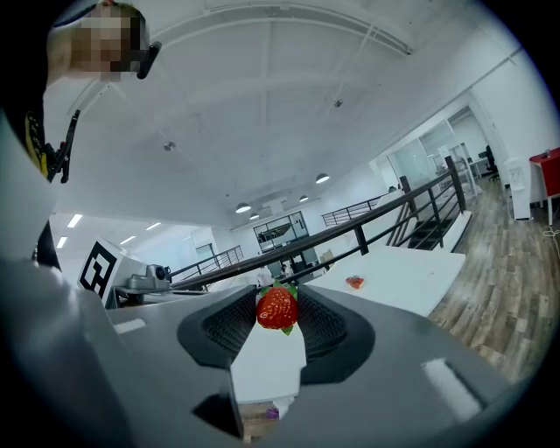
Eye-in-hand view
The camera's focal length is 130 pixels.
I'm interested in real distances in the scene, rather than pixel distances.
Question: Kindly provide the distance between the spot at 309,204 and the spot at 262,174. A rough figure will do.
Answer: That's roughly 3.7 m.

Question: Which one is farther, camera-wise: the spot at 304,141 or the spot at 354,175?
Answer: the spot at 354,175

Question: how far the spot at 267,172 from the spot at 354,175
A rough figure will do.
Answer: They're about 3.5 m apart.

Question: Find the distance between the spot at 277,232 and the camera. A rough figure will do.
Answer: 6.9 m, roughly.

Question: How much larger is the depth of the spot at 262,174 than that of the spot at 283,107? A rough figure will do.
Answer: About 2.4 m.

